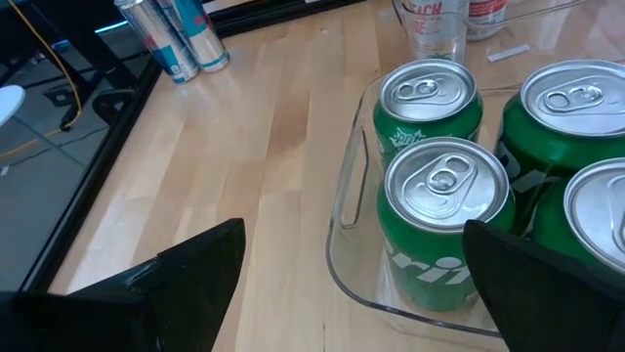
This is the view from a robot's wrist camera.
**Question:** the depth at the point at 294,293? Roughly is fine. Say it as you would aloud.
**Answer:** twenty-seven centimetres

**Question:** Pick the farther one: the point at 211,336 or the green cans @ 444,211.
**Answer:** the green cans @ 444,211

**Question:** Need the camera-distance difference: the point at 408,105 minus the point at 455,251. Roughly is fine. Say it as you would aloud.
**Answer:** four centimetres

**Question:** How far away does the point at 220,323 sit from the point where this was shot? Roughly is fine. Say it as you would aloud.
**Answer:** nine centimetres

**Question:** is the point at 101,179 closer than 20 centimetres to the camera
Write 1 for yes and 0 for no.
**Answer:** 0

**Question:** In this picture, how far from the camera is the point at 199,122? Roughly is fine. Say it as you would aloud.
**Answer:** forty-five centimetres

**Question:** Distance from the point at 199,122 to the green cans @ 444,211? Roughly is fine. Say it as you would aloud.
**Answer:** thirty-nine centimetres

